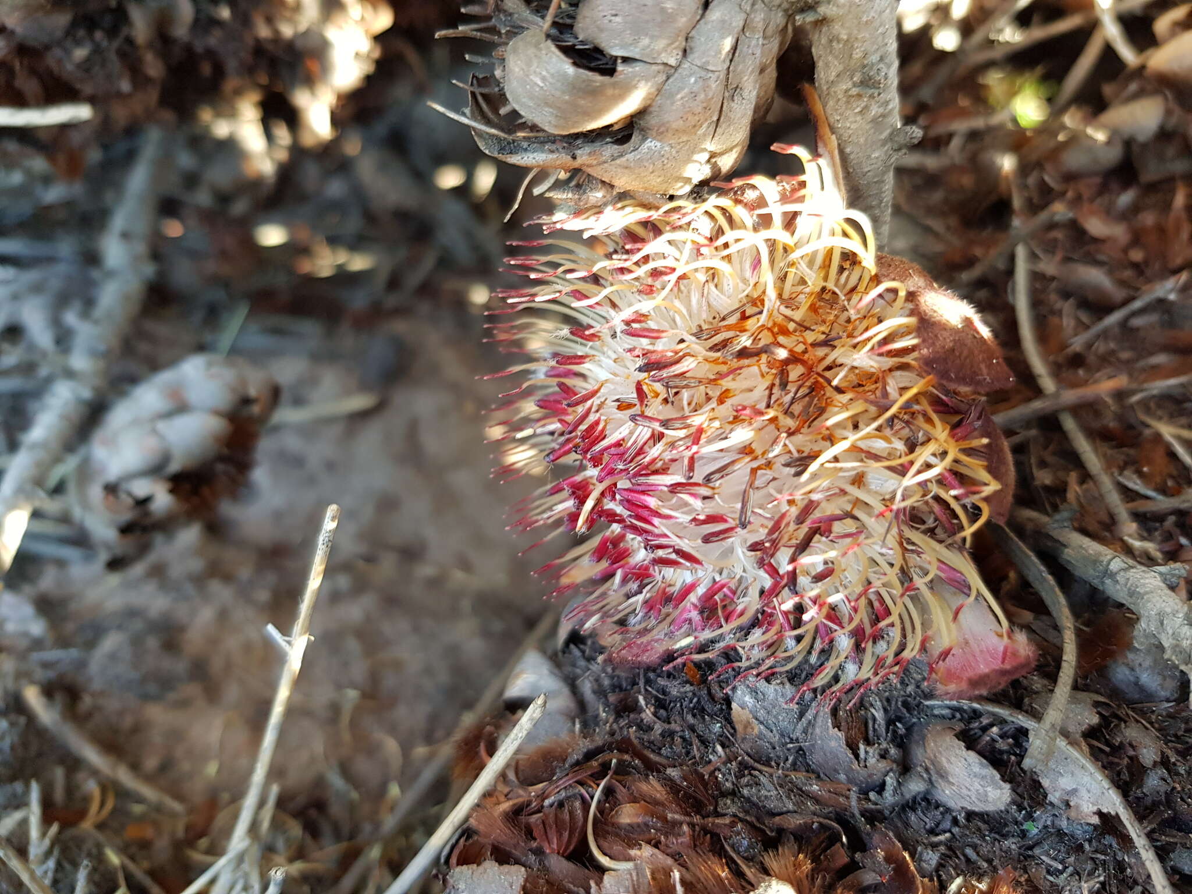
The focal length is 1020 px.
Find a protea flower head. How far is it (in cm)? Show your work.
Location: (759, 439)
Endpoints: (545, 224), (1003, 682)
Size in pixels = √((1003 − 545)² + (682 − 224)²) = 648 px
True size ≈ 5.5 cm
Depth = focal length × true size ÷ size in pixels = 1020 × 5.5 ÷ 648 = 8.7 cm
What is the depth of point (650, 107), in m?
0.081
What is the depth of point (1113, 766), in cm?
8.2
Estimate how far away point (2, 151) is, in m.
0.106
